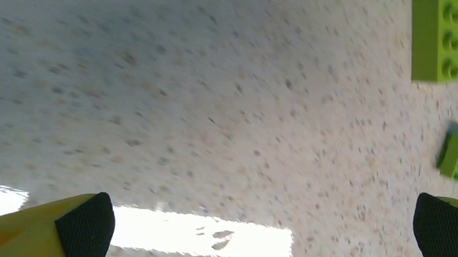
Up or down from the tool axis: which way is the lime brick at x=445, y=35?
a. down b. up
b.
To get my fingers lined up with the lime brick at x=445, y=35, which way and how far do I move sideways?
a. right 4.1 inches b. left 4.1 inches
a.
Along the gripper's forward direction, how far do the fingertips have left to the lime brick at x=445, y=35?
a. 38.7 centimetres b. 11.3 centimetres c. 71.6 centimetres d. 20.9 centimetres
b.
